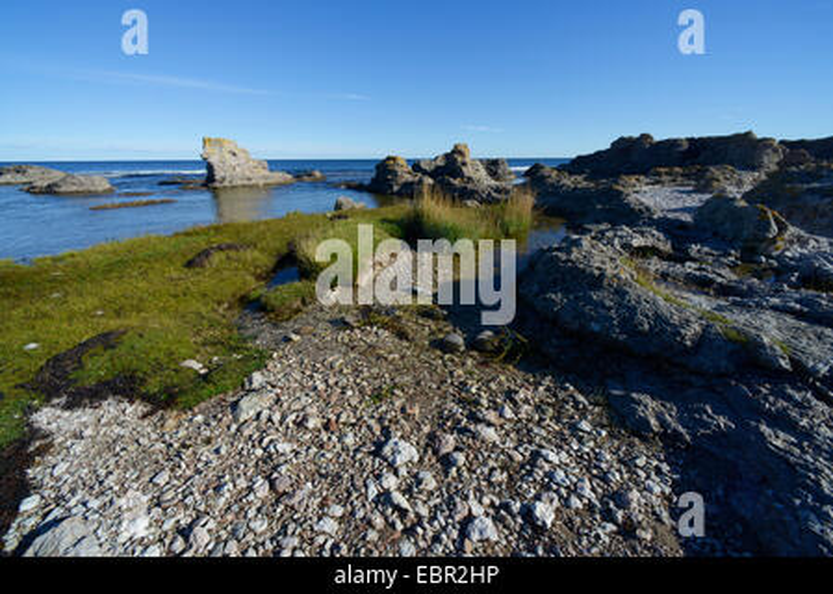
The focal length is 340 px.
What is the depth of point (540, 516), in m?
3.145
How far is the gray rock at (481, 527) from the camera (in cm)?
302.3
